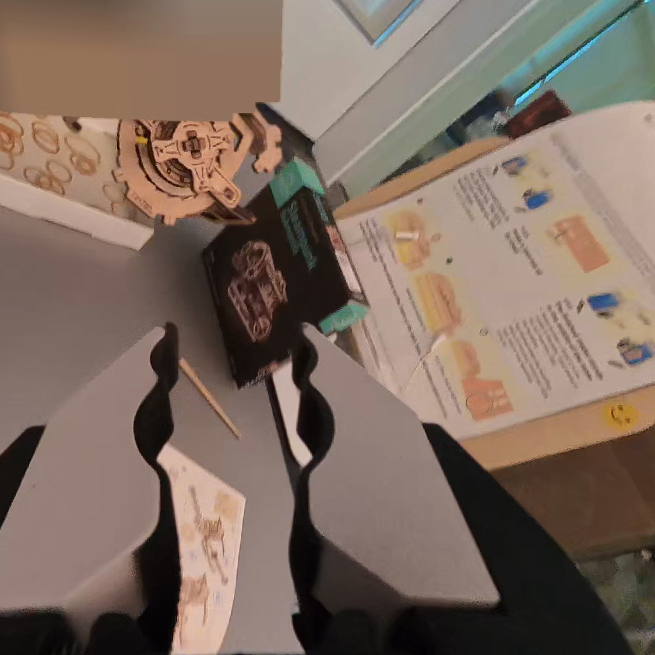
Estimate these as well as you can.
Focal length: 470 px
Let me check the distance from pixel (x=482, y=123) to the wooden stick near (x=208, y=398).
370.4 cm

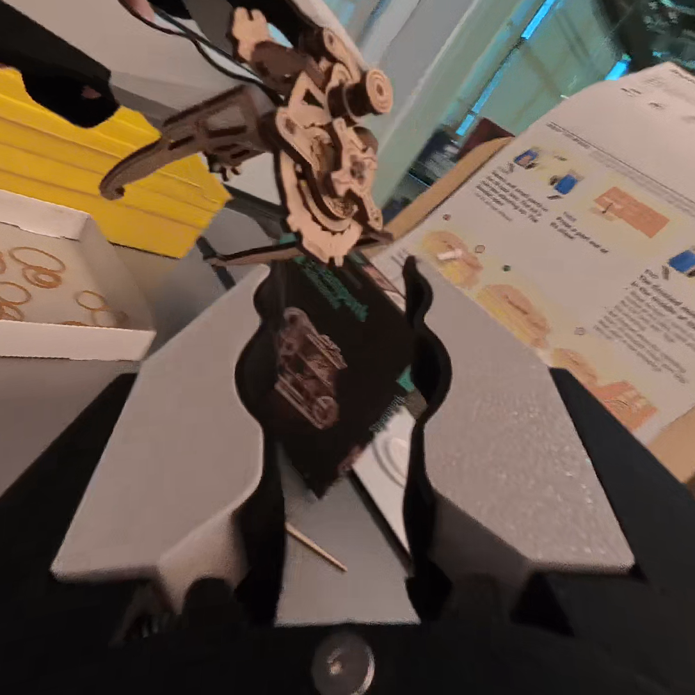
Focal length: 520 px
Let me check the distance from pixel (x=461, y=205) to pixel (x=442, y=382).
44.9 cm

